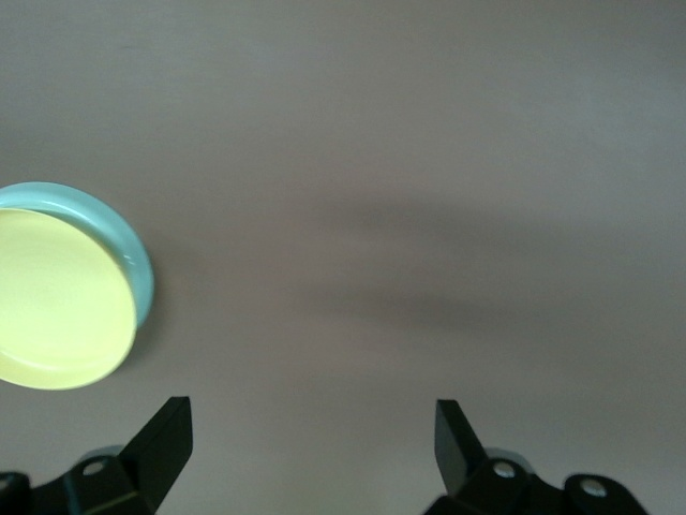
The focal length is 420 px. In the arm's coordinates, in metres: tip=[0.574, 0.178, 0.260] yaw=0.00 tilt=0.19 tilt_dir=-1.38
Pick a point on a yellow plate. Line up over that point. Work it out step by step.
Yellow plate: at (68, 310)
Where the gripper would land: (321, 240)
Offset right in the picture ≈ -0.246 m
Offset up in the picture ≈ -0.056 m
Picture right, in the arm's axes = (cos(yaw), sin(yaw)) = (cos(0.00), sin(0.00)) = (1.000, 0.000)
Picture up, in the arm's axes = (-sin(yaw), cos(yaw)) = (0.000, 1.000)
Move = offset right · picture right + offset up · picture up = -0.246 · (1.000, 0.000) + (-0.056) · (0.000, 1.000) = (-0.246, -0.056) m
New position = tip + move = (0.574, 0.178) + (-0.246, -0.056) = (0.328, 0.122) m
Distance to move = √((-0.246)² + (-0.056)²) = 0.252 m
Already lined up (within 0.02 m)? 0.252 ≥ 0.02, so no
